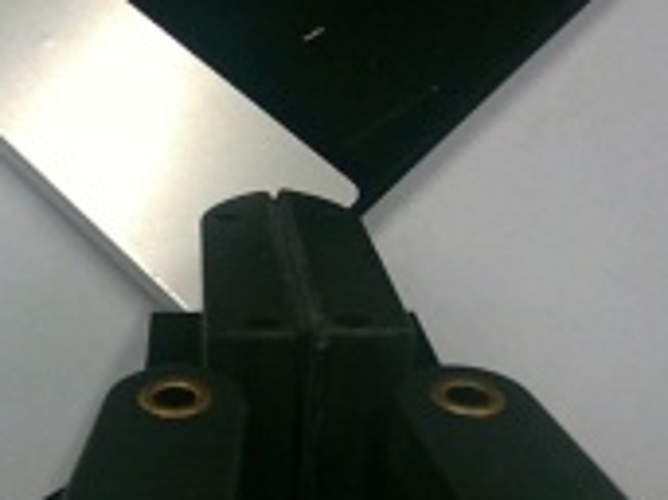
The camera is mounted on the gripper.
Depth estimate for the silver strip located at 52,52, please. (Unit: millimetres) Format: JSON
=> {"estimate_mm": 126}
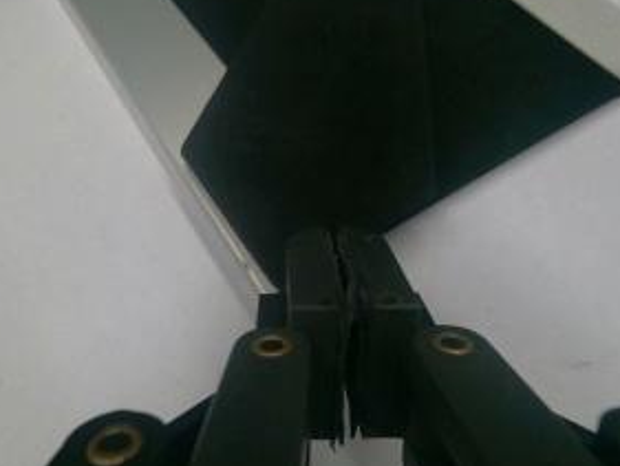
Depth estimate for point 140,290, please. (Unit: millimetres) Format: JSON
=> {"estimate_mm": 116}
